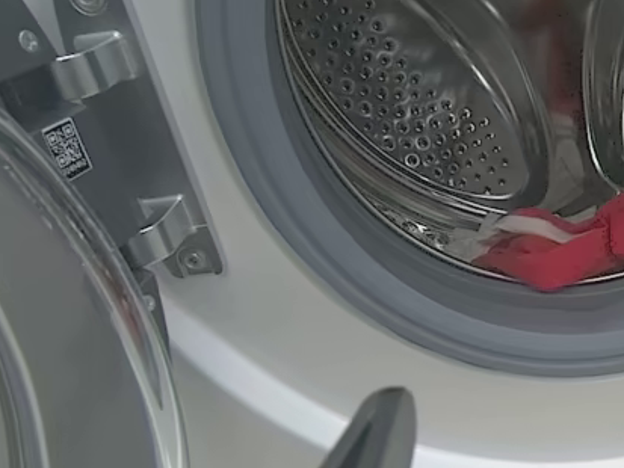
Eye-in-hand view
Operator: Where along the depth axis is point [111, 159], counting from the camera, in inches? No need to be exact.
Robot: 13 in
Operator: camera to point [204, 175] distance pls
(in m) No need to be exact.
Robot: 0.35 m
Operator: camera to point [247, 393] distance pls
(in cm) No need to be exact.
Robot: 40 cm
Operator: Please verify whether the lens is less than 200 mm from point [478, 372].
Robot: no
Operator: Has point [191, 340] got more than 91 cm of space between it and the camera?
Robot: no
